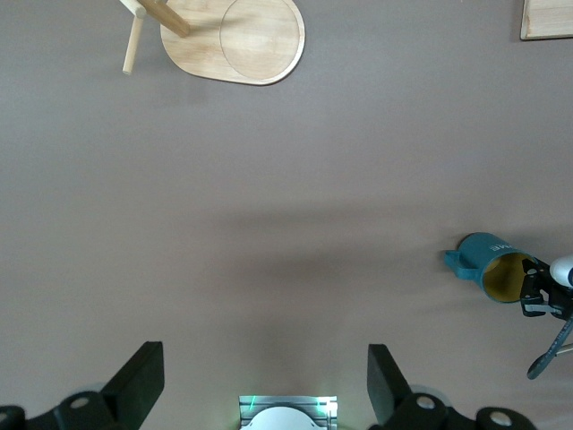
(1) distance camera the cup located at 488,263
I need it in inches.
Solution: 19.1 inches from the camera.
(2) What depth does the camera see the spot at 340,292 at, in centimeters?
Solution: The depth is 62.5 centimeters.
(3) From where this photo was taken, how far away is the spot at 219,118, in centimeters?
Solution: It's roughly 56.0 centimeters from the lens.
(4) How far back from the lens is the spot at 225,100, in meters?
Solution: It's 0.553 meters away.
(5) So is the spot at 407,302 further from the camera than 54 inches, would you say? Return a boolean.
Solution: false
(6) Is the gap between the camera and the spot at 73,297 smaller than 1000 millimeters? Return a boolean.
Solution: true
